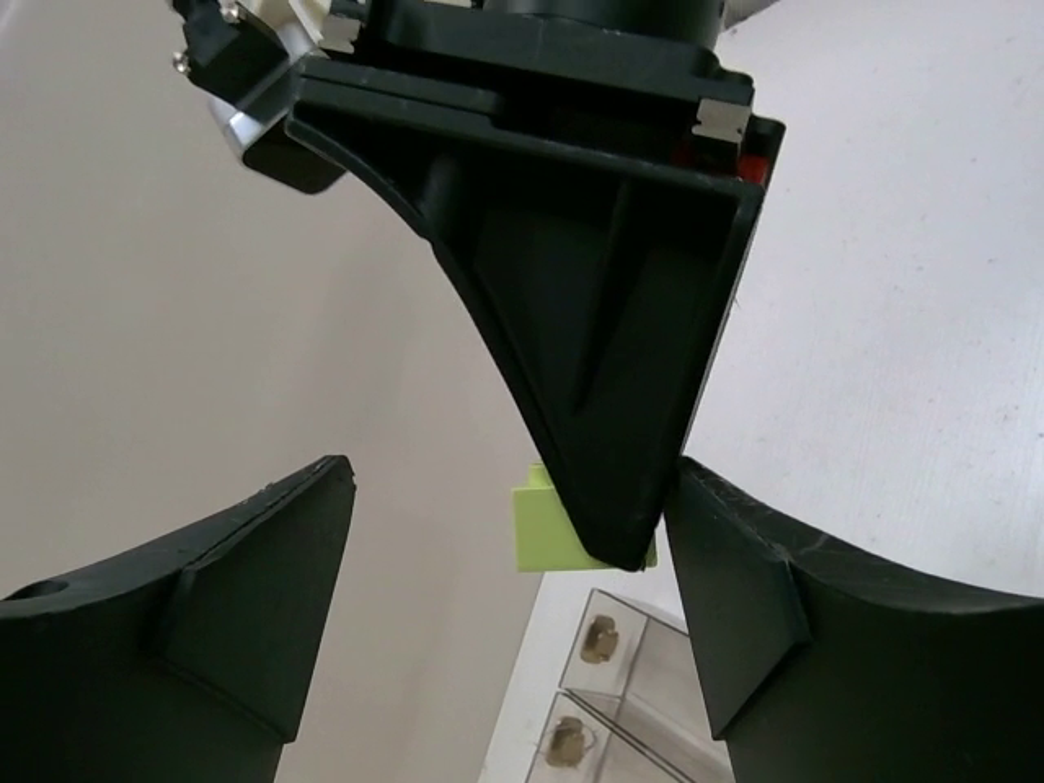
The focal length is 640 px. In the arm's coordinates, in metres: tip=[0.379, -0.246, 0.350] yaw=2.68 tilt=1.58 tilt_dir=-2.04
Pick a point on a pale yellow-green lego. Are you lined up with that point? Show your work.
Pale yellow-green lego: pixel (548, 545)
Going straight down, the gripper lands at: (1040, 702)
Error right in the image ≈ 0.005 m (as if seen from straight overhead; perspective puts the point's pixel left of the landing spot)
Error up in the image ≈ -0.019 m (as if seen from straight overhead; perspective puts the point's pixel above the landing spot)
Image right, in the arm's axes = (cos(yaw), sin(yaw)) = (cos(2.68), sin(2.68)) = (-0.895, 0.445)
Image up, in the arm's axes = (-sin(yaw), cos(yaw)) = (-0.445, -0.895)
Move = error right · image right + error up · image up = 0.005 · (-0.895, 0.445) + (-0.019) · (-0.445, -0.895) = (0.004, 0.019) m
Target = tip + move = (0.379, -0.246) + (0.004, 0.019) = (0.383, -0.227) m
Distance to move = √(0.004² + 0.019²) = 0.019 m
Lined up (within 0.02 m)? 0.019 < 0.02, so yes
